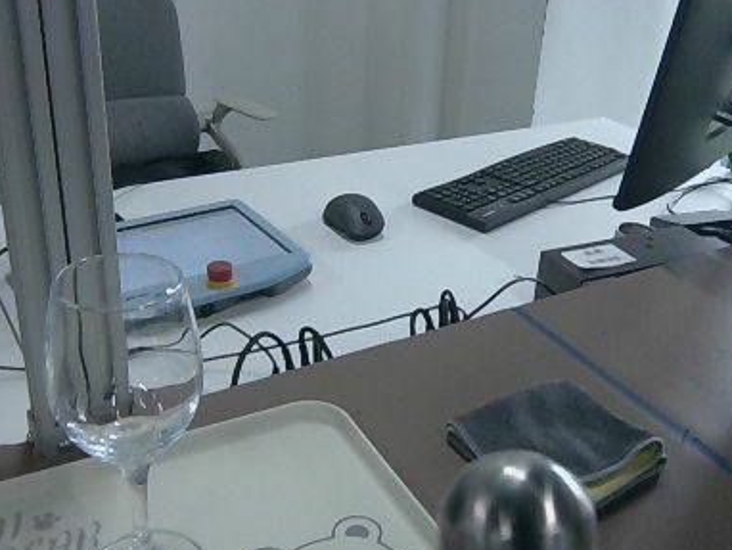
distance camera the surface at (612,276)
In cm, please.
Around 101.3 centimetres.
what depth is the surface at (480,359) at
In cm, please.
The surface at (480,359) sits about 77.3 centimetres away.
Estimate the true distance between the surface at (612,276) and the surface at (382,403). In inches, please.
It comes to 16.5 inches.
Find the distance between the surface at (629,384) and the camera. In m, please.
Depth: 0.746 metres.
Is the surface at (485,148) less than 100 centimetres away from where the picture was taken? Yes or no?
No.
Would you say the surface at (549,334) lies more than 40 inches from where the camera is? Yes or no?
No.
